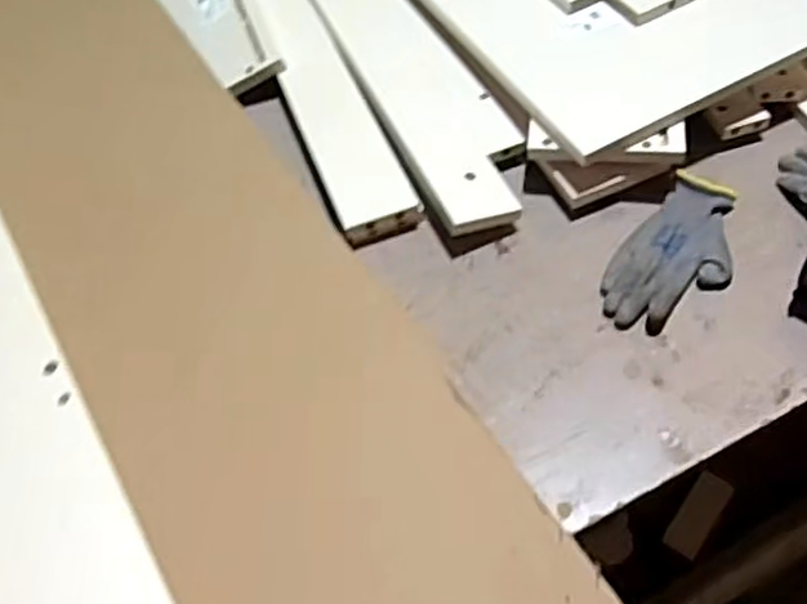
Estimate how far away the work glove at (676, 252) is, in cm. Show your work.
Edges: (730, 189), (619, 329)
Real span ≈ 18.3 cm
Apparent span = √((730 − 619)² + (329 − 189)²) = 179 px
Focal length ≈ 830 px
Depth = focal length × real span / apparent span = 830 × 18.3 / 179 = 84.9 cm
